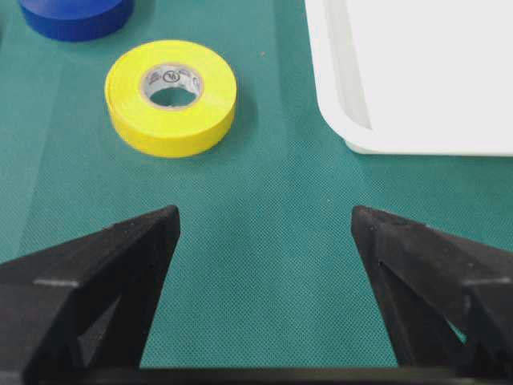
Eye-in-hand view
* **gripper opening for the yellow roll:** 0.07m
